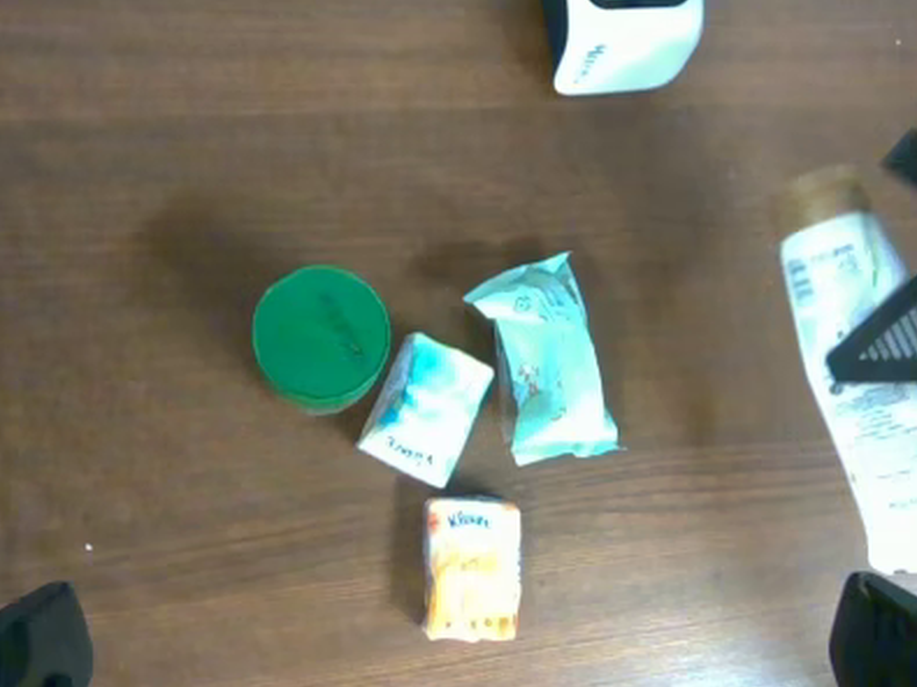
Question: Is the green screw lid right of the gripper or left of it?
Answer: The green screw lid? left.

Question: How far forward of the tool tip is the green screw lid, along the tool axis?
Answer: Still 25.9 cm.

